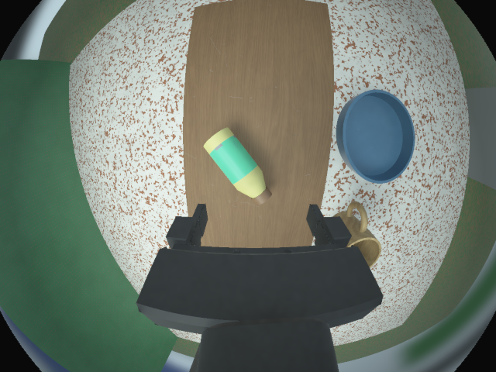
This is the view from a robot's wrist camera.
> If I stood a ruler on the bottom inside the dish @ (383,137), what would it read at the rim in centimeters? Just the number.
3.0
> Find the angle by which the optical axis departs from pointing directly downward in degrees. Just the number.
20
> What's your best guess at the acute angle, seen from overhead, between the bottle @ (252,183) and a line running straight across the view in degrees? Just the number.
52
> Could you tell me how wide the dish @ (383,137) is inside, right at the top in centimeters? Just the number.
13.6
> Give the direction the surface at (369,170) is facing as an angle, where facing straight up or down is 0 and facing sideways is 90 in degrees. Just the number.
0
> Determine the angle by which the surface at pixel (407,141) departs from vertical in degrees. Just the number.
1
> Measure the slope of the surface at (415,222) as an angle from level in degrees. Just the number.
0
